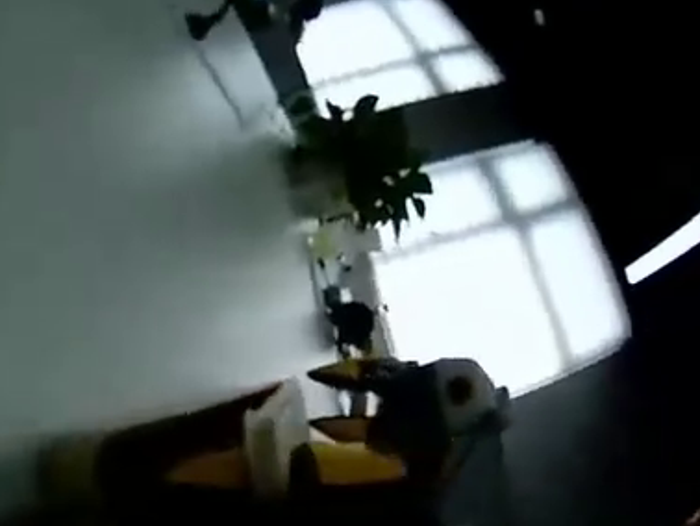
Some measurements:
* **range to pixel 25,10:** 4.8 in
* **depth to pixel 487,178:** 110.4 in
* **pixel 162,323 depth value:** 8.4 in
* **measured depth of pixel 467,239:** 105.7 in
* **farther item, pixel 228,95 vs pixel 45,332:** pixel 228,95
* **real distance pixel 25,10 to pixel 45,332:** 7.2 in
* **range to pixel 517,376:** 93.7 in
